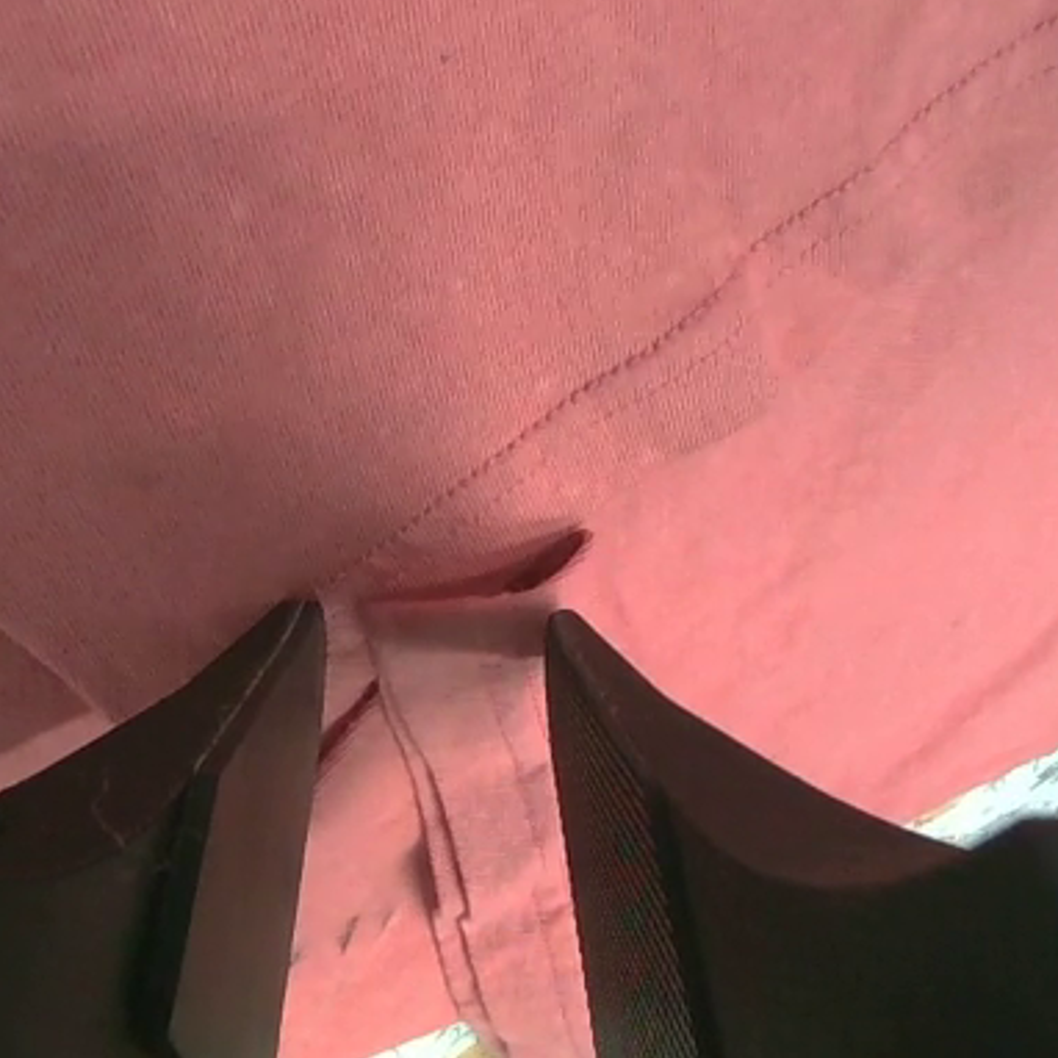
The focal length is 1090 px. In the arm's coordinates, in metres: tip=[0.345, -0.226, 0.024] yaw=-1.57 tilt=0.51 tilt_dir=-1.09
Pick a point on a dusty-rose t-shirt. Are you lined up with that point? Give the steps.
Dusty-rose t-shirt: at (768, 245)
Going straight down, the gripper lands at: (413, 610)
Offset right in the picture ≈ 0.050 m
Offset up in the picture ≈ 0.047 m
Picture right, in the arm's axes = (cos(yaw), sin(yaw)) = (cos(-1.57), sin(-1.57)) = (0.001, -1.000)
Picture up, in the arm's axes = (-sin(yaw), cos(yaw)) = (1.000, 0.001)
Move = offset right × picture right + offset up × picture up = 0.050 × (0.001, -1.000) + 0.047 × (1.000, 0.001) = (0.047, -0.050) m
Goal = tip + move = (0.345, -0.226) + (0.047, -0.050) = (0.392, -0.276) m
Distance to move = √(0.047² + (-0.050)²) = 0.069 m
Lined up (within 0.02 m)? 0.069 ≥ 0.02, so no
